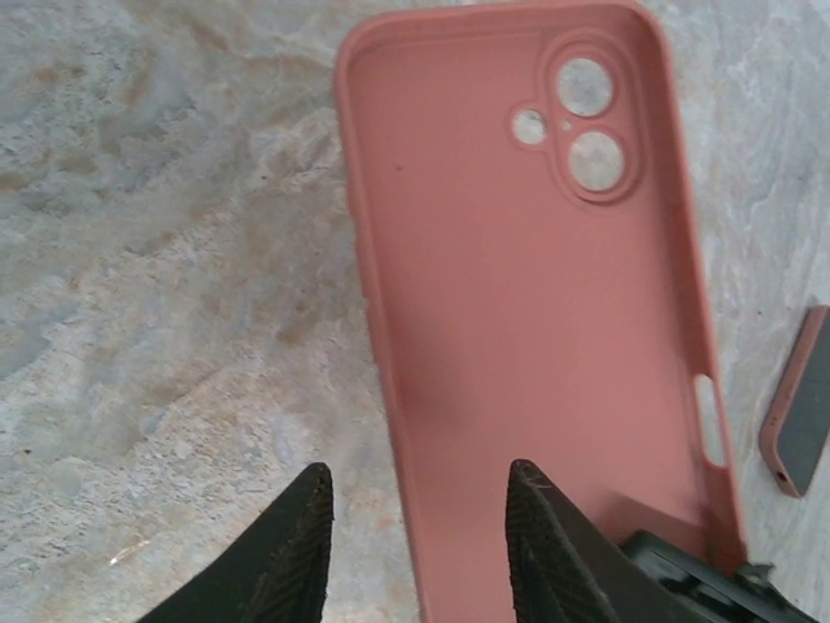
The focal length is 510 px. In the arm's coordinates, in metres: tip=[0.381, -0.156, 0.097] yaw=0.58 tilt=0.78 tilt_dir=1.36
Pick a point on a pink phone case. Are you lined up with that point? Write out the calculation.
Pink phone case: pixel (537, 312)
Going straight down, the gripper lands at: (264, 421)
Gap right in the picture ≈ 0.029 m
Gap up in the picture ≈ 0.034 m
Picture right, in the arm's axes = (cos(yaw), sin(yaw)) = (cos(0.58), sin(0.58)) = (0.836, 0.548)
Picture up, in the arm's axes = (-sin(yaw), cos(yaw)) = (-0.548, 0.836)
Move = gap right × picture right + gap up × picture up = 0.029 × (0.836, 0.548) + 0.034 × (-0.548, 0.836) = (0.006, 0.044) m
Target = tip + move = (0.381, -0.156) + (0.006, 0.044) = (0.387, -0.112) m
Length of the move = √(0.006² + 0.044²) = 0.044 m
Lined up (within 0.02 m)? 0.044 ≥ 0.02, so no
